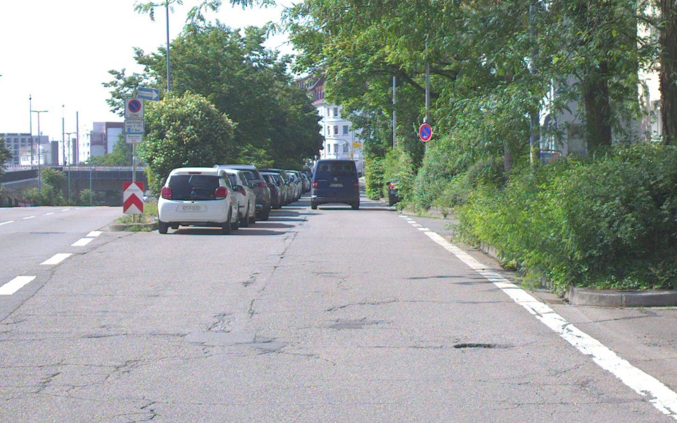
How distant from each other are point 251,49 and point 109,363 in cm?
6269

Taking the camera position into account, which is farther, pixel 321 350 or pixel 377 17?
pixel 377 17

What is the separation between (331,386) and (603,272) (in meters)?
7.67

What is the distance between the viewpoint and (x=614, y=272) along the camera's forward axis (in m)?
17.7

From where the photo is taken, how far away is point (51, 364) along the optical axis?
11925 millimetres

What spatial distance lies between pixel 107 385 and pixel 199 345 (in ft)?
7.74

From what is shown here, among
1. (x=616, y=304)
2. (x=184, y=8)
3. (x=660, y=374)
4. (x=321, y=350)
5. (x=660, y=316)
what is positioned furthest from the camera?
(x=184, y=8)

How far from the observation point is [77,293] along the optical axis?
18.2 m

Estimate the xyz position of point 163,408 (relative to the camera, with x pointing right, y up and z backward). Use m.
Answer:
(-1.06, -1.19, -9.71)

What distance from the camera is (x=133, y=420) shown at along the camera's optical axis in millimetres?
9324

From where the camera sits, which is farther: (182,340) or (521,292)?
(521,292)

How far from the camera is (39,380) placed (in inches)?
436

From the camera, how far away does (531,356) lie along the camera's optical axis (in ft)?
41.1

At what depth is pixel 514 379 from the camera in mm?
11189

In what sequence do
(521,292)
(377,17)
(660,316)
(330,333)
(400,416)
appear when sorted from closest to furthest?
(400,416) → (330,333) → (660,316) → (521,292) → (377,17)

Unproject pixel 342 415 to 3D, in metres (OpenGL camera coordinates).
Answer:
(0.03, -1.22, -9.61)

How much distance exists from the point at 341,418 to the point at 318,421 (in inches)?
6.6

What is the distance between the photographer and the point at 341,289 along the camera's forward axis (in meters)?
18.9

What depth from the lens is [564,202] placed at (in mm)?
18380

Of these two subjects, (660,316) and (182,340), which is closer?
(182,340)

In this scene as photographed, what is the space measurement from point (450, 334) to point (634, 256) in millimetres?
4347

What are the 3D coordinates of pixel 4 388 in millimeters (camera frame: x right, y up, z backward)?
(-2206, -1159, -10556)

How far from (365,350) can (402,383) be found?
191cm
